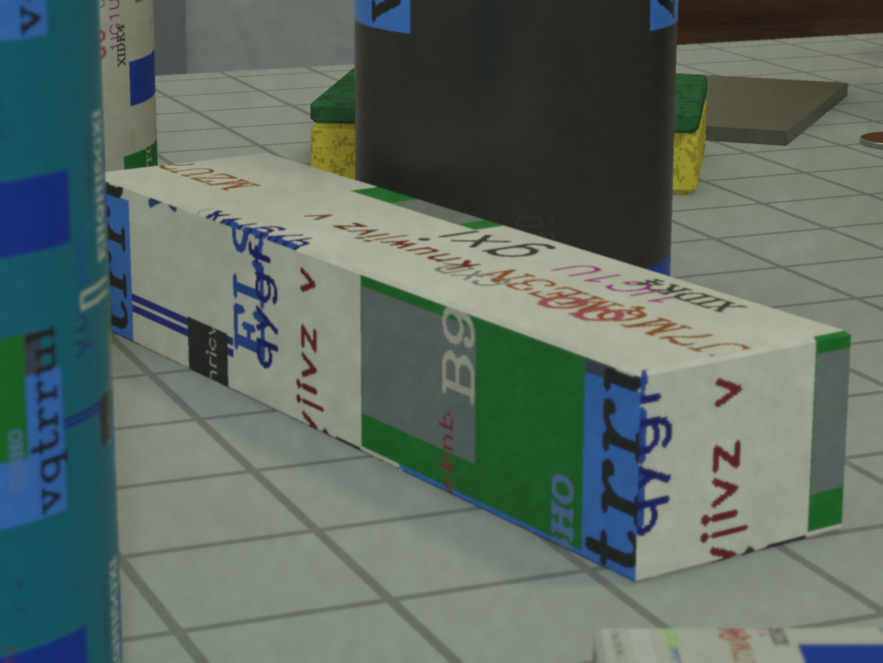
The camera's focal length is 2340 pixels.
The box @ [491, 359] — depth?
40.1 centimeters.
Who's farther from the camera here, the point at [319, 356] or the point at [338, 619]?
The point at [319, 356].
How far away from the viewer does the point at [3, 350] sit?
27.5 centimeters.
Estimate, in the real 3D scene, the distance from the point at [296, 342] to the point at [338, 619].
10.4 centimeters.
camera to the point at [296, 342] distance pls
45.6 centimeters.
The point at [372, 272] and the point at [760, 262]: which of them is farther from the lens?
The point at [760, 262].
